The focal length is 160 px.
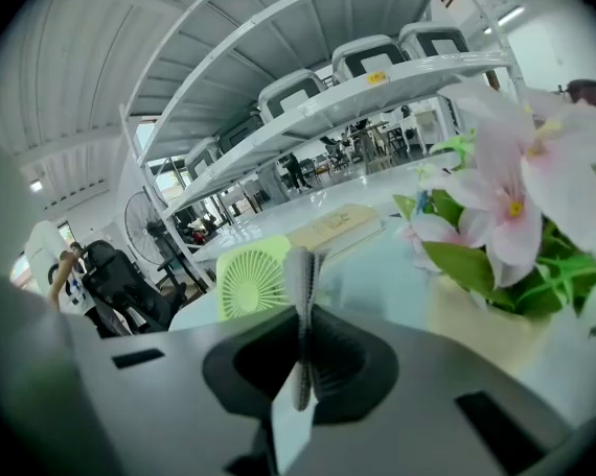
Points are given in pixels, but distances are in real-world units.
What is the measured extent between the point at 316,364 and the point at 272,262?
0.111 meters

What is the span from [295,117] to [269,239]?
0.449m

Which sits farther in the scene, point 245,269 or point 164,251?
point 164,251

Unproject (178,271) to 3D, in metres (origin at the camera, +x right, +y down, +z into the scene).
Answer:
(-2.454, 0.724, 2.782)

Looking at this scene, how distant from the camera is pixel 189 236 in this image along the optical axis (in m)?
3.797

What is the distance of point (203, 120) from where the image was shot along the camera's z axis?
2.640 feet

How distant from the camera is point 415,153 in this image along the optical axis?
251.6 cm

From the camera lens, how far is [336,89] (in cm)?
34.0

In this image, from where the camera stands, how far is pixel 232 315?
0.623 feet

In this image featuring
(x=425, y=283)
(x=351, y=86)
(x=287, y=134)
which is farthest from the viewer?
(x=287, y=134)

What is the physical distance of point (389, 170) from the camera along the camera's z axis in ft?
2.749

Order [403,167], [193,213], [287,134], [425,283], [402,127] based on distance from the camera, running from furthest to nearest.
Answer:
[193,213] > [402,127] > [403,167] > [287,134] > [425,283]

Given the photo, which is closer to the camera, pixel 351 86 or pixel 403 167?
pixel 351 86

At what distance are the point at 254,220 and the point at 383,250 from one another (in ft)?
3.363

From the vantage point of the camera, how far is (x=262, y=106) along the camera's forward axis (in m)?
0.576

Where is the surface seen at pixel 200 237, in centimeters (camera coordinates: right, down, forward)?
(-275.4, 1.2, 404.6)

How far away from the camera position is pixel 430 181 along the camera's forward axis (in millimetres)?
96

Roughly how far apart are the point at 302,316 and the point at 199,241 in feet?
15.527

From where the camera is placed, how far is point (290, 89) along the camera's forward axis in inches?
20.20

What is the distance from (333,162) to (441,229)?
544.2cm

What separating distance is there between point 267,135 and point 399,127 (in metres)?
4.180

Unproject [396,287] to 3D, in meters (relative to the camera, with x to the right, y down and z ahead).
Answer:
(0.136, 0.071, 0.192)

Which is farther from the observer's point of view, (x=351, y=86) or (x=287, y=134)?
(x=287, y=134)
